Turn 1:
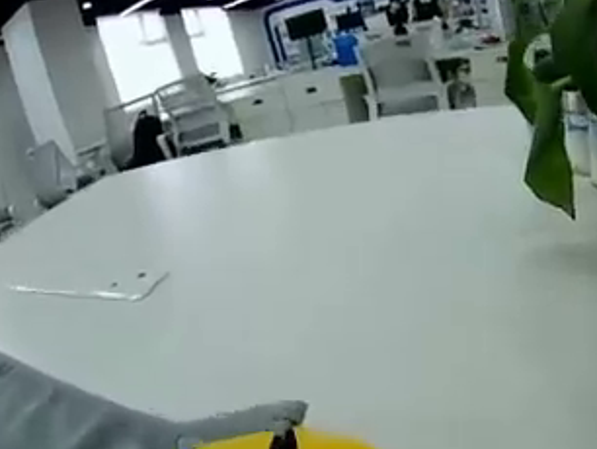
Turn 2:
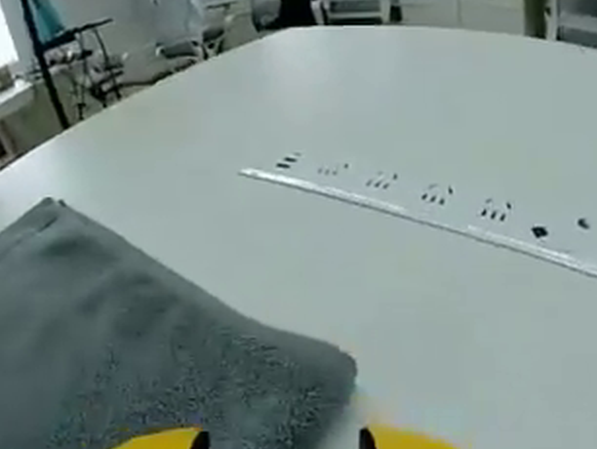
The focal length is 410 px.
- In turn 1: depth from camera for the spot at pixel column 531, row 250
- 0.276 metres
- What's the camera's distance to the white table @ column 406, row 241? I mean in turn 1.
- 0.343 metres
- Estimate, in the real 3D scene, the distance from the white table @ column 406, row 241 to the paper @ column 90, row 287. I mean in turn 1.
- 0.344 metres
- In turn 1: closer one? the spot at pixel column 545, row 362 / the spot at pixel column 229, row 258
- The spot at pixel column 545, row 362
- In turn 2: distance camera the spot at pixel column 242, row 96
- 0.523 metres
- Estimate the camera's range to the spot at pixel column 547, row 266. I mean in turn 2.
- 0.194 metres
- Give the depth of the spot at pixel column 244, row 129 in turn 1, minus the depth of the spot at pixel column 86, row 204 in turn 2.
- 2.519 metres
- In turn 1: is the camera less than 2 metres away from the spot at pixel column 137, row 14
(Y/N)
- N
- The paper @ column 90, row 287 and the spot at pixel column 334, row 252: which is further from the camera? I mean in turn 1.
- The paper @ column 90, row 287
